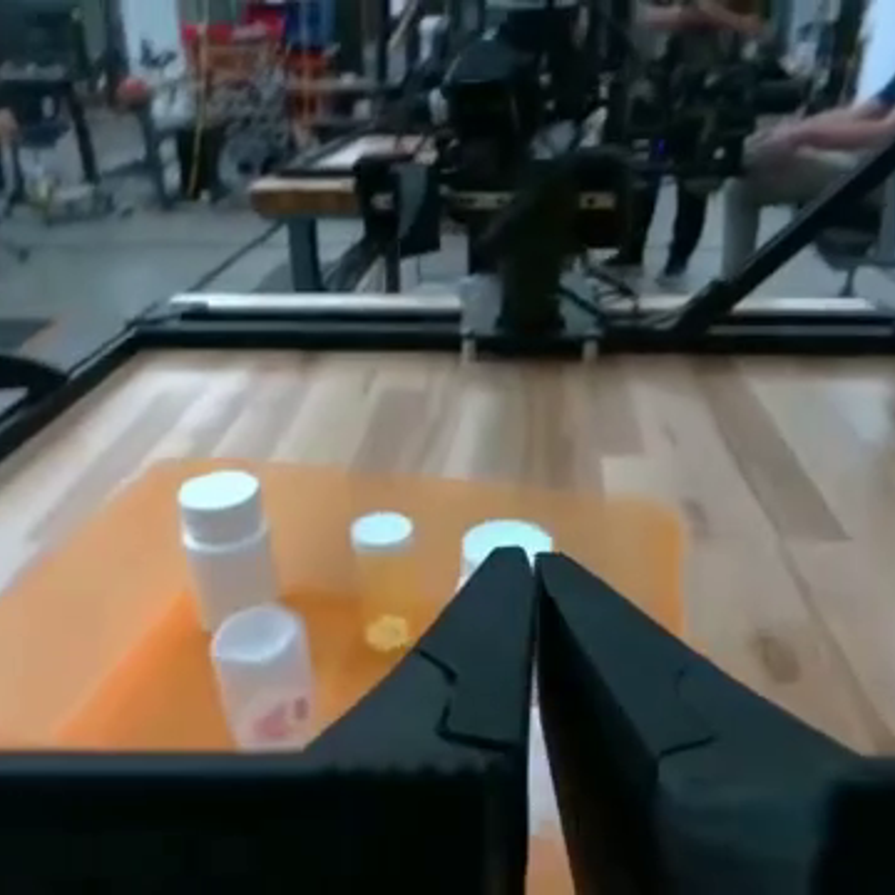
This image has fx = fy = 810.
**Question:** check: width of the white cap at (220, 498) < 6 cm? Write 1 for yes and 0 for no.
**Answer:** 1

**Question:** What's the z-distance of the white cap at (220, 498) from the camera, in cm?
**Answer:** 36.3

